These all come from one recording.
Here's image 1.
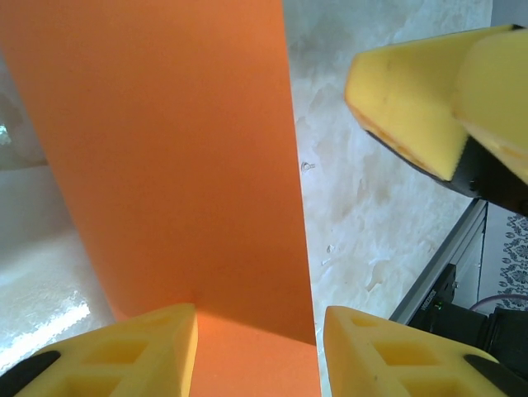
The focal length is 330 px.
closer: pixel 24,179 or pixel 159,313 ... Pixel 159,313.
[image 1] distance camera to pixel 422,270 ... 16.2 in.
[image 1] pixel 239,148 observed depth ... 3.2 in.
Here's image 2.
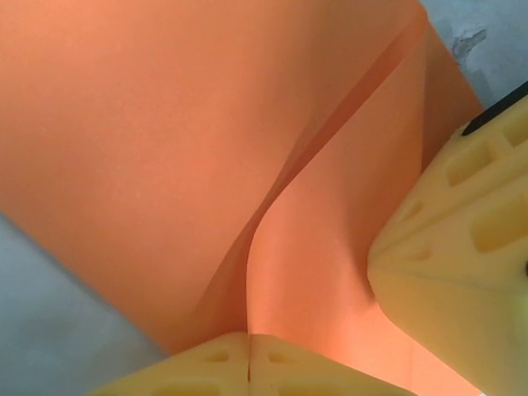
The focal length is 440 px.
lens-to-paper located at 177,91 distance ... 3.3 in.
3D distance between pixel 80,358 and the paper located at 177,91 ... 2.1 in.
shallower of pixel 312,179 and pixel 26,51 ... Pixel 26,51.
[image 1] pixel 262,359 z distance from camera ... 4.0 in.
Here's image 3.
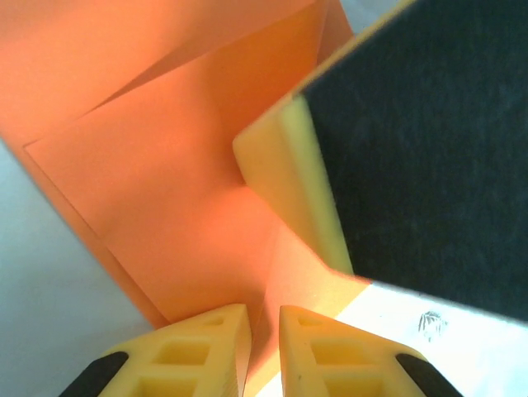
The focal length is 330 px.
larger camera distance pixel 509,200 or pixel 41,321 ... Pixel 41,321.
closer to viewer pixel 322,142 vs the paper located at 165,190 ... Pixel 322,142.
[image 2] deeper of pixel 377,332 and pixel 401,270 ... Pixel 377,332.
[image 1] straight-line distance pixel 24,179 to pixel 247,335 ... 3.4 in.
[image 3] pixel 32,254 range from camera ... 2.7 in.
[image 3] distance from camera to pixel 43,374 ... 2.8 in.
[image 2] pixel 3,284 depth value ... 3.0 in.
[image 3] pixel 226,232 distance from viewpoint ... 3.5 in.
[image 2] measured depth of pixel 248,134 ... 3.5 in.
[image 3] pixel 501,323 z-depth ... 6.3 in.
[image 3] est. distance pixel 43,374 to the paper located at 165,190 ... 1.9 in.
